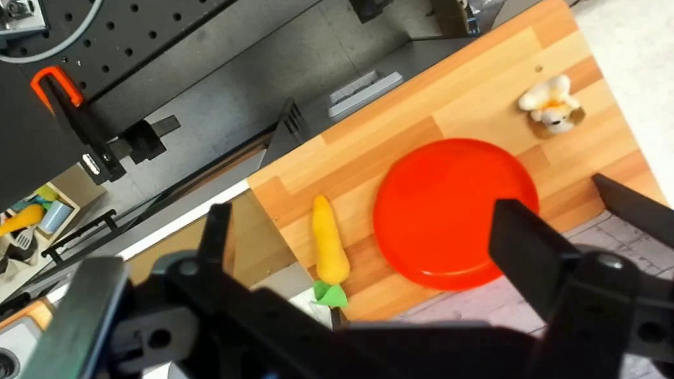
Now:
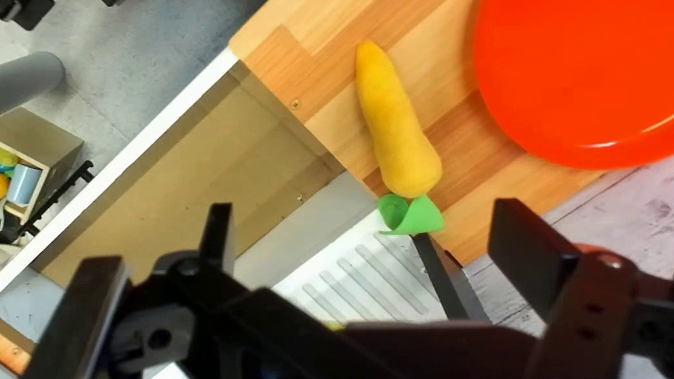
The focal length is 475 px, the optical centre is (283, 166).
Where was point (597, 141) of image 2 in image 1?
[435, 272]
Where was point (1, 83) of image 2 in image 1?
hidden
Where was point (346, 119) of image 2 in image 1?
[302, 232]
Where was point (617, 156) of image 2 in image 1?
[446, 283]
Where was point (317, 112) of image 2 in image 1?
[287, 225]
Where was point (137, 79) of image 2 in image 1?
hidden
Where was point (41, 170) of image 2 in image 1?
[73, 208]
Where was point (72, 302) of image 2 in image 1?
on the gripper
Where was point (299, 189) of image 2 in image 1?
[269, 265]
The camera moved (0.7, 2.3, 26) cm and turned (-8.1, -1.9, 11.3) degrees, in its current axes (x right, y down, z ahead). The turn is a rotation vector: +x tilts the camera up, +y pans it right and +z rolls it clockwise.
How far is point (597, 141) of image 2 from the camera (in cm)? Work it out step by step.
Same point in image 1: (435, 272)
Lens distortion: small
Without the rotation = (435, 272) rotated by (8.1, 1.9, -11.3) degrees = (461, 172)
Shift in x = 461 − 597 = -136 px
Pixels from centre = 461 − 283 = 178 px
Depth = (focal length × move right − pixels from centre × move ahead) / shift = (475 × 0.7 − 178 × 26) / (-136) = (332.5 − 4628) / (-136) = -4295.5 / (-136) = 31.6 cm
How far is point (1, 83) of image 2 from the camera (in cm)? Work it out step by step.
Same point in image 1: hidden, so can't triangulate
Estimated depth ≈ 78.3 cm
